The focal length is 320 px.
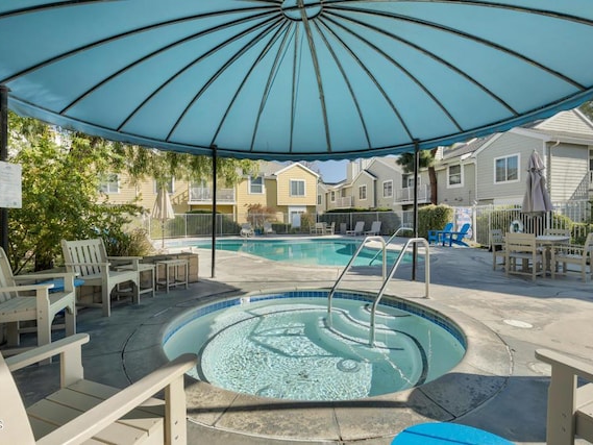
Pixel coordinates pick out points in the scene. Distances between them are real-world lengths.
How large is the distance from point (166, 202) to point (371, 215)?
47.1 ft

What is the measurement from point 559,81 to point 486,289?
3451 mm

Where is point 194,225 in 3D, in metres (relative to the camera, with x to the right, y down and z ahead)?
(-6.80, 0.22, 20.92)

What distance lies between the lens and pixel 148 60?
3.76 meters

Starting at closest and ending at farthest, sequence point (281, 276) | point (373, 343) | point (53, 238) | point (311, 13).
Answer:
point (311, 13), point (373, 343), point (53, 238), point (281, 276)

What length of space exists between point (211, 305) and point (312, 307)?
1.75 meters

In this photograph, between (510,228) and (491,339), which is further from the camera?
(510,228)

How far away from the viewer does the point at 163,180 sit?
11.3 metres

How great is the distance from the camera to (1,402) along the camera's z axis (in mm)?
897

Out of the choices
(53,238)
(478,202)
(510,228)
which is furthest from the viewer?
(478,202)

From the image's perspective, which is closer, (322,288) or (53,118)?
(53,118)

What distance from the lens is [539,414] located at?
81.2 inches

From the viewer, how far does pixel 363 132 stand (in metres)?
5.75

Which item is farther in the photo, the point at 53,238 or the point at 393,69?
the point at 53,238

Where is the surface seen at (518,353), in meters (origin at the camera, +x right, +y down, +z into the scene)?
(2.07, 1.23, 2.97)

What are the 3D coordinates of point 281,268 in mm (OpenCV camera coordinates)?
(-369, 1153, 7906)

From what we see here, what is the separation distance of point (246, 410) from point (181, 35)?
3675mm

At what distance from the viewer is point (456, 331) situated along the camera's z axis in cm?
375

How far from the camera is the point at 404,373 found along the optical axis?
135 inches

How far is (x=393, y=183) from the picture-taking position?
85.0 ft

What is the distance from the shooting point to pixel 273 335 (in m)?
4.41

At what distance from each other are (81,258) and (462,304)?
17.7 feet

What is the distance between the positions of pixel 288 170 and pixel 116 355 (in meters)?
24.4
